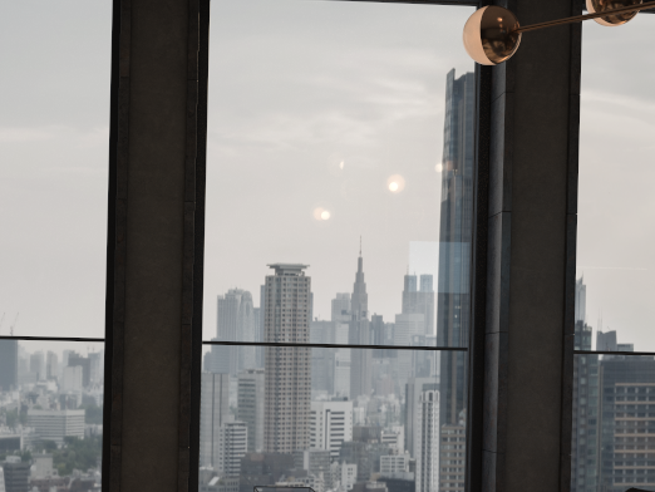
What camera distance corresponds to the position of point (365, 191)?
5888 mm

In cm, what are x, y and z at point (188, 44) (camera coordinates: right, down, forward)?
(-68, -98, 554)

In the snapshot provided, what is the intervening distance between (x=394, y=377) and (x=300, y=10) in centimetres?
197

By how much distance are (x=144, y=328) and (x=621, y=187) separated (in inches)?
104

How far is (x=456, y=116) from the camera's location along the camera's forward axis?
6.00 metres

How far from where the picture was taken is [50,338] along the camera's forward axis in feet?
18.3

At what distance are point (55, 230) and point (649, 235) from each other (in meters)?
3.12

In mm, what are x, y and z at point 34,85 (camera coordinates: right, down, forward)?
(-1504, -820, 5714)

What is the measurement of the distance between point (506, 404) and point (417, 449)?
543mm

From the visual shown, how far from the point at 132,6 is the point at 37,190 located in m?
1.03

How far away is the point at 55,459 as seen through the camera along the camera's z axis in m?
5.51

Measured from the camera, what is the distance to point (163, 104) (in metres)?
5.52

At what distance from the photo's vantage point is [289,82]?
590cm

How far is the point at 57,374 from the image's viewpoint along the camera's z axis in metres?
5.56

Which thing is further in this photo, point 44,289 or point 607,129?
point 607,129

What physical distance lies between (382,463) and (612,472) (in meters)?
1.23

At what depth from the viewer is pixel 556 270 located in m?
5.70

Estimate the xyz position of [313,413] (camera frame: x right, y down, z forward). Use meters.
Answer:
(-0.07, 0.87, 5.72)

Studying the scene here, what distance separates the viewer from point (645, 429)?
5953mm

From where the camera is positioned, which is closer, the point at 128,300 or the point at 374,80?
the point at 128,300
